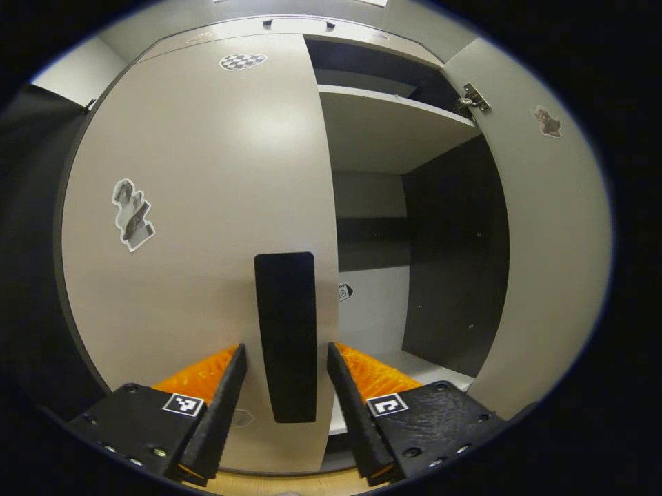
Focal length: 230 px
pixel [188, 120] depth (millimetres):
118
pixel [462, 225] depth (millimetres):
304
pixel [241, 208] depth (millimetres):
136
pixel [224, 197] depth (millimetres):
133
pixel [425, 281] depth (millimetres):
419
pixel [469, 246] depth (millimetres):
294
